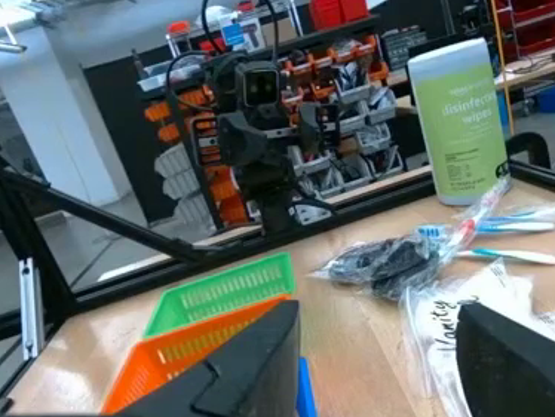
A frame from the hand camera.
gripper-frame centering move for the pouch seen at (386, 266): 0.05 m right, 0.14 m down
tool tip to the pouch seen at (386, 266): 0.39 m
